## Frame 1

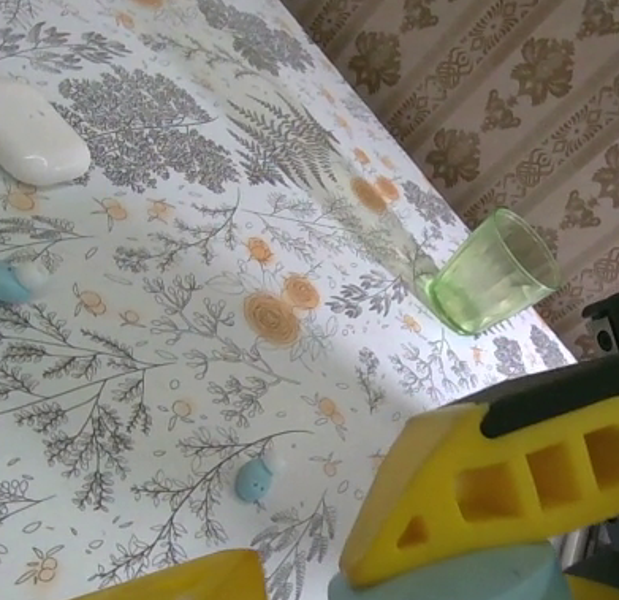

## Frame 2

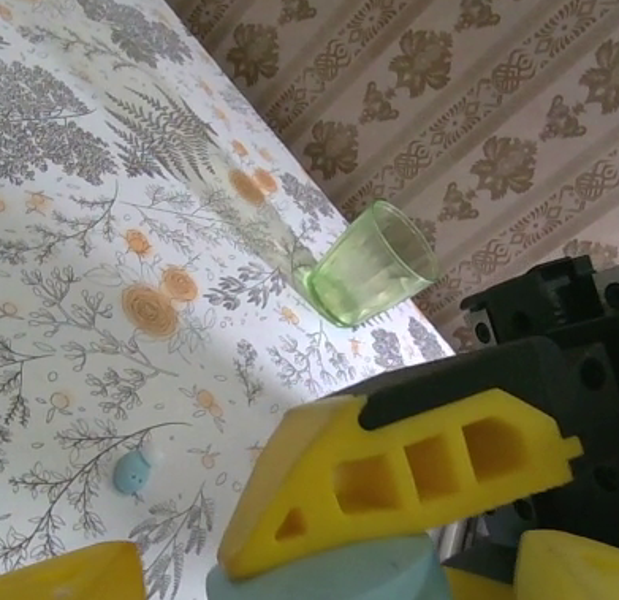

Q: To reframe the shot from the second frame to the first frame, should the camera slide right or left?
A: left
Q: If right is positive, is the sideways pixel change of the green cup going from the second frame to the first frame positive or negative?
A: positive
